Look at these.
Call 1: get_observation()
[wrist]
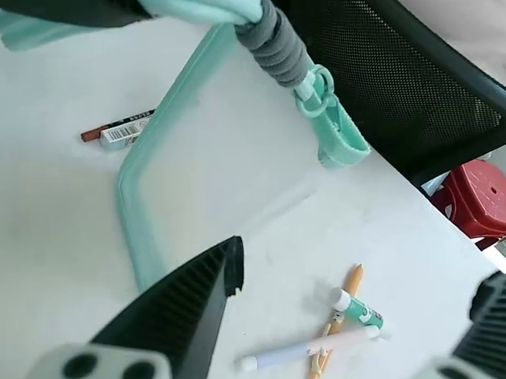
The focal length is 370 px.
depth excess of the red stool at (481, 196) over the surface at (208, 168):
806 millimetres
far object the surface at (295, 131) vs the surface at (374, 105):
The surface at (374, 105)
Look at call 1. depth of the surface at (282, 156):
443 millimetres
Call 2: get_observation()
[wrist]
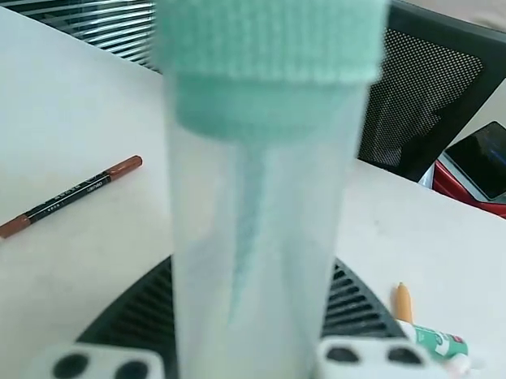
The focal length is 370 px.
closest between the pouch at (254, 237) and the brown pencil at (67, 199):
The pouch
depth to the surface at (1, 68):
357 millimetres
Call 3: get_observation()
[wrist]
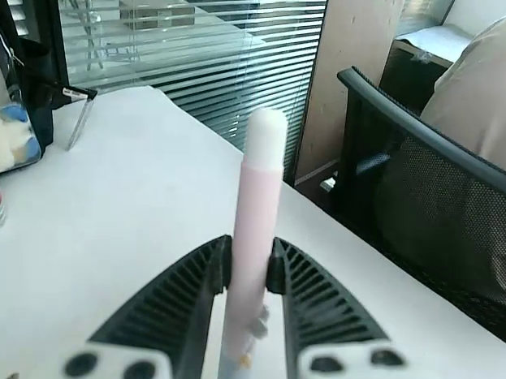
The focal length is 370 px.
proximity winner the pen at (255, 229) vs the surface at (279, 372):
The pen at (255, 229)
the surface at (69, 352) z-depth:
75 millimetres
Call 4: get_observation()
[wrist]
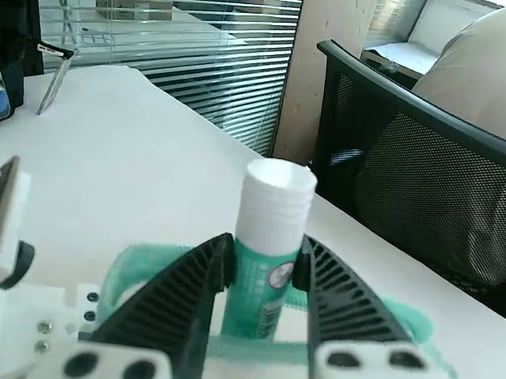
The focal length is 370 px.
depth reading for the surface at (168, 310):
93 millimetres
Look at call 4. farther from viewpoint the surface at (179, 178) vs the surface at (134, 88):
The surface at (134, 88)
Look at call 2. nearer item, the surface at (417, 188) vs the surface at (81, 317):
The surface at (81, 317)
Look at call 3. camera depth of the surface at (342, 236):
536 millimetres
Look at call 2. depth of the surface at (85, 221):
261 millimetres
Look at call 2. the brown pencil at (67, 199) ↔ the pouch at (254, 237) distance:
232 millimetres
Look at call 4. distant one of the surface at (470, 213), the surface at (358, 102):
The surface at (358, 102)
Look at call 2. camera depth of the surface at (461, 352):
245 millimetres
